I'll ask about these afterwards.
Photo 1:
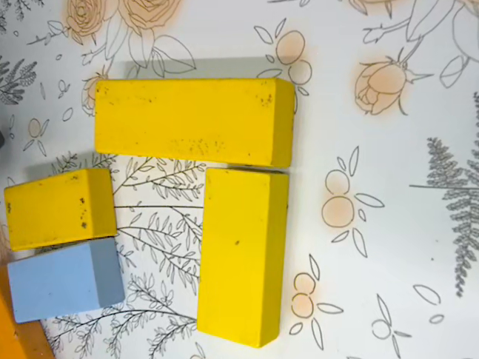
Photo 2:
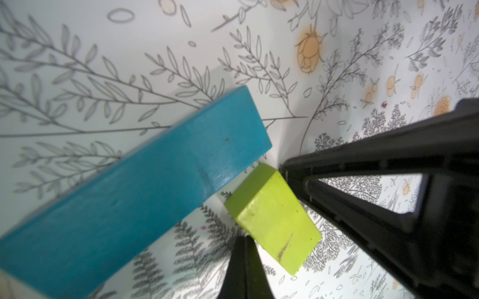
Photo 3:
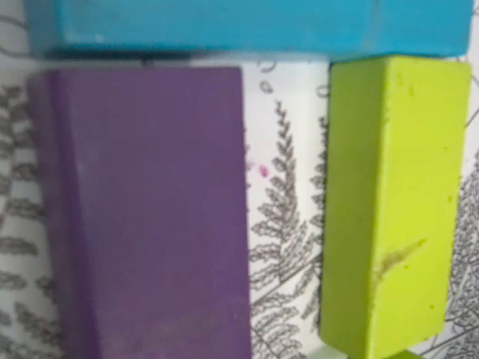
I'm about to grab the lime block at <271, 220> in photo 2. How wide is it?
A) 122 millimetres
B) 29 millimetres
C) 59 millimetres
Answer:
B)
